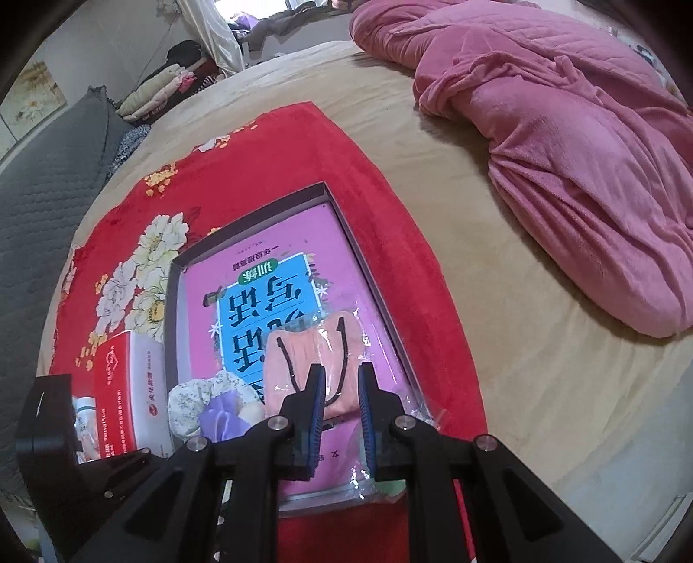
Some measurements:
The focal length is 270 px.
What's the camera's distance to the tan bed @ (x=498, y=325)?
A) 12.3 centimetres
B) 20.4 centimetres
B) 20.4 centimetres
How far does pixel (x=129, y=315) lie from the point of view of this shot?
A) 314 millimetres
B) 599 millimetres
A) 314 millimetres
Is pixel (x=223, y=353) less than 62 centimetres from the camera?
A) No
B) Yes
B) Yes
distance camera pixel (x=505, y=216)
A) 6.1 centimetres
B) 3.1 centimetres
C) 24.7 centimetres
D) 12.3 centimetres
C) 24.7 centimetres
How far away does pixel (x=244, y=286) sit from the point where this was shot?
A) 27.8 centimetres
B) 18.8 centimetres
A) 27.8 centimetres
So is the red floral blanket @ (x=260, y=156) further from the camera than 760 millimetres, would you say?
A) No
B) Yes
A) No
